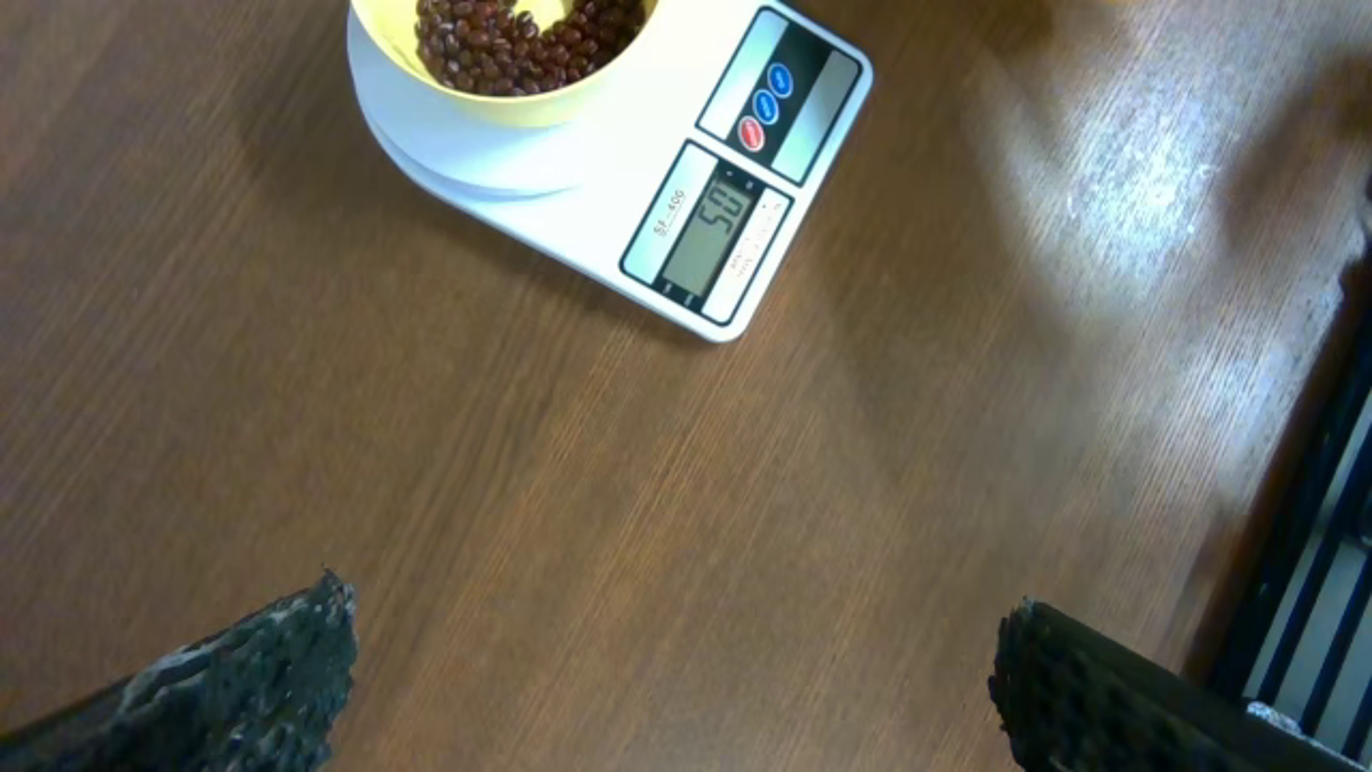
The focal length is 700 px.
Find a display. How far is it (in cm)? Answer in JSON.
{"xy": [721, 213], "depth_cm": 30.9}
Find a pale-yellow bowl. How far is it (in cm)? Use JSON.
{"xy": [541, 108], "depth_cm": 26.3}
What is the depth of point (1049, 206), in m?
0.33
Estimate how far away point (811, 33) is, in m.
0.32
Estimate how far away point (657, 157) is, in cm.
30.7
